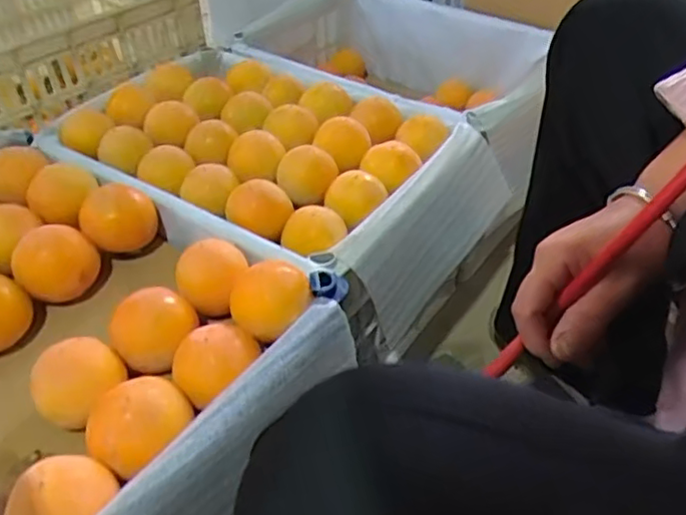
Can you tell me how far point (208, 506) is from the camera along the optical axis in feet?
1.42

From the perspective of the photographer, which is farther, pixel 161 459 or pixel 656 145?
pixel 656 145

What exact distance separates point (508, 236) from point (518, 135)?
0.20 meters

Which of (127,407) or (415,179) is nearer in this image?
(127,407)

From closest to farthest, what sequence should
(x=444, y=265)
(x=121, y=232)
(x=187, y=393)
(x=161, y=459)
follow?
(x=161, y=459)
(x=187, y=393)
(x=121, y=232)
(x=444, y=265)

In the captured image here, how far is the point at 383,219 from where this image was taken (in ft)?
1.92

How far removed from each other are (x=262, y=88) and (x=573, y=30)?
402 mm

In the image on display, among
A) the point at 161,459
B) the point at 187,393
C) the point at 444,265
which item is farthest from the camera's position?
the point at 444,265

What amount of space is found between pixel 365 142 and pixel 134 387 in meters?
0.39

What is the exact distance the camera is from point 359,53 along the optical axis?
1.04 m

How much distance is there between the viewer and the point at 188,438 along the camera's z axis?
0.41 m

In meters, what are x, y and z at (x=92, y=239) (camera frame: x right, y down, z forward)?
(-0.227, -0.016, 0.579)

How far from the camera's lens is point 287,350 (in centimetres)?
46.7

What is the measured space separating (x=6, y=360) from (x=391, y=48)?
741mm

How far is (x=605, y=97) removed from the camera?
0.47 metres

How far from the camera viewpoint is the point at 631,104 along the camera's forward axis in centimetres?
46.5

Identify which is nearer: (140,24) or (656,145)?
(656,145)

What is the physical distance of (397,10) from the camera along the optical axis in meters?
1.04

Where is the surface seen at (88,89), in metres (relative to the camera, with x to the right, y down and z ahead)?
(-0.351, -0.232, 0.884)

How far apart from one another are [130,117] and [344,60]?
1.366 feet

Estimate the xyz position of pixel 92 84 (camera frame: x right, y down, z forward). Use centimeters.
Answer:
(-34.3, -23.7, 87.7)

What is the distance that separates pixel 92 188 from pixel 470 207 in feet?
1.26

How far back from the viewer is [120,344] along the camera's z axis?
495 millimetres
